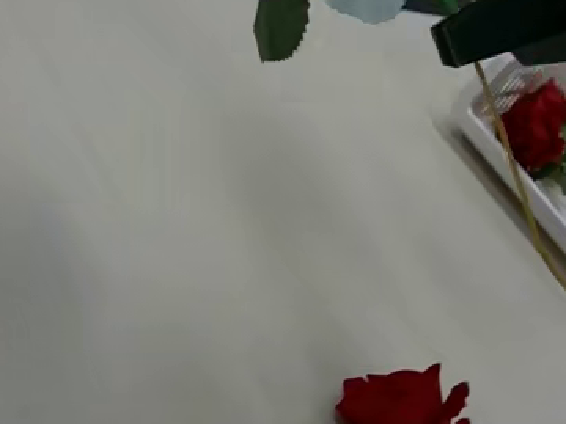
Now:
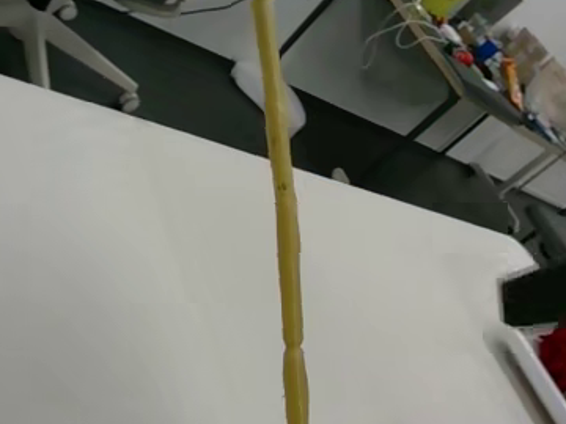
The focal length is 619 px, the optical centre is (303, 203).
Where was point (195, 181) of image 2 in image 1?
[61, 4]
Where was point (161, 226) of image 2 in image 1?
[21, 60]
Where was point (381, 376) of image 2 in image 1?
[317, 180]
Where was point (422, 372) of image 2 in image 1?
[365, 170]
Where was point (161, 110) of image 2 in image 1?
out of view
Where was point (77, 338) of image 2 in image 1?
out of view
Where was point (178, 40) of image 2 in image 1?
out of view
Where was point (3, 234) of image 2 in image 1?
out of view
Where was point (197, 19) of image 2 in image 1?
out of view
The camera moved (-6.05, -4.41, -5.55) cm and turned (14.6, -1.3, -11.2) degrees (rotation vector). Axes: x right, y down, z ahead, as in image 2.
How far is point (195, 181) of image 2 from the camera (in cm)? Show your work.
Match in image 1: (61, 4)
Lens distortion: small
Without the rotation = (61, 4) rotated by (-14.6, 1.3, 11.2) degrees = (115, 130)
Parallax in x = 115 − 195 = -80 px
Pixels from centre = 115 − 303 = -188 px
Depth = (focal length × move right − pixels from centre × move ahead) ÷ parallax = (619 × (-6.05) − (-188) × (-5.55)) ÷ (-80) = (-3744.95 − 1043.4) ÷ (-80) = -4788.35 ÷ (-80) = 59.9 cm
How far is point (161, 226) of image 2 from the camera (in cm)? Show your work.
Match in image 1: (21, 60)
Lens distortion: small
Without the rotation = (21, 60) rotated by (-14.6, 1.3, 11.2) degrees = (64, 172)
Parallax in x = 64 − 161 = -97 px
Pixels from centre = 64 − 303 = -239 px
Depth = (focal length × move right − pixels from centre × move ahead) ÷ parallax = (619 × (-6.05) − (-239) × (-5.55)) ÷ (-97) = (-3744.95 − 1326.45) ÷ (-97) = -5071.4 ÷ (-97) = 52.3 cm
